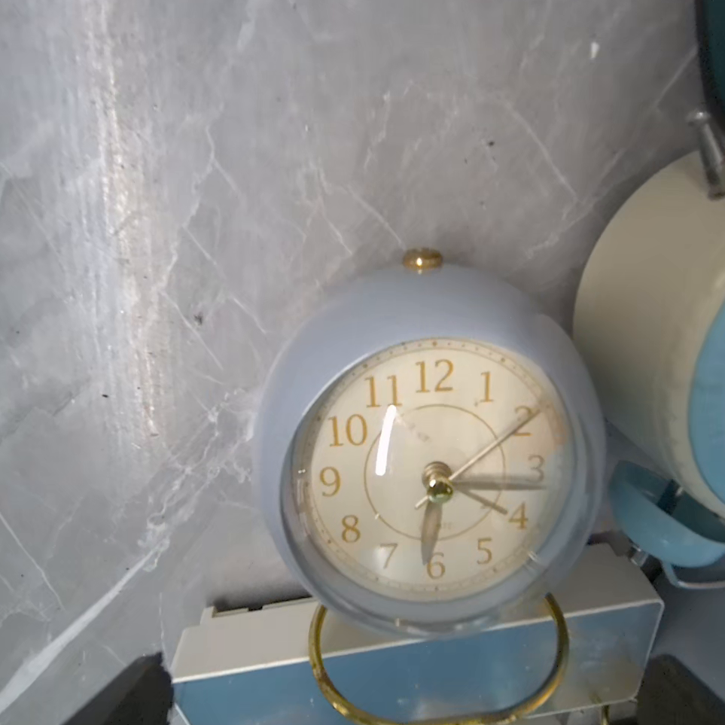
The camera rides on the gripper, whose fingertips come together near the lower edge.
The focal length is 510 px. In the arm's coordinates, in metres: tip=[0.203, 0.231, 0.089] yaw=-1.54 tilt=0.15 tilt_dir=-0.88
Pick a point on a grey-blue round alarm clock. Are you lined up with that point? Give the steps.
Grey-blue round alarm clock: at (433, 472)
Where the gripper would land: (392, 557)
Error right in the image: about 0.010 m
Error up in the image: about 0.023 m
Image right, in the arm's axes = (cos(yaw), sin(yaw)) = (cos(-1.54), sin(-1.54)) = (0.031, -1.000)
Image up, in the arm's axes = (-sin(yaw), cos(yaw)) = (1.000, 0.031)
Move = error right * image right + error up * image up = 0.010 * (0.031, -1.000) + 0.023 * (1.000, 0.031) = (0.023, -0.009) m
Target = tip + move = (0.203, 0.231) + (0.023, -0.009) = (0.226, 0.222) m
Distance to move = sqrt(0.023^2 + (-0.009)^2) = 0.025 m
Lined up (within 0.02 m)? 0.025 >= 0.02, so no
